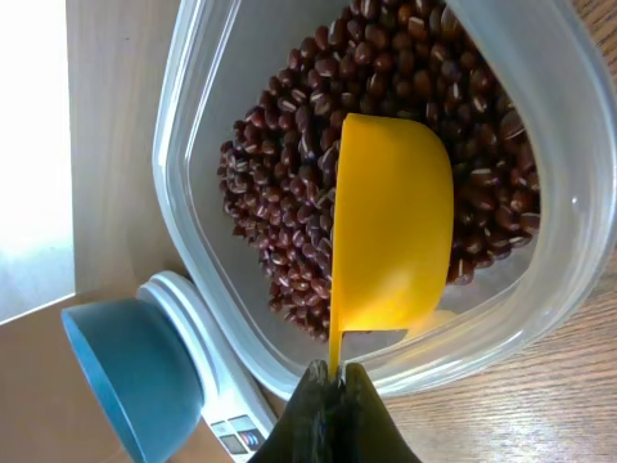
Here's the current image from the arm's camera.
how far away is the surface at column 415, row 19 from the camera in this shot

10.7 cm.

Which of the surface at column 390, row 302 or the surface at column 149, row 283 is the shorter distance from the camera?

The surface at column 390, row 302.

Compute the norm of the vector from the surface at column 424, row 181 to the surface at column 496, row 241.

2.8 cm.

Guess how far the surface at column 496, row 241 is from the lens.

10.7 cm.

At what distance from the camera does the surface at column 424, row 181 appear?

9.9 cm.

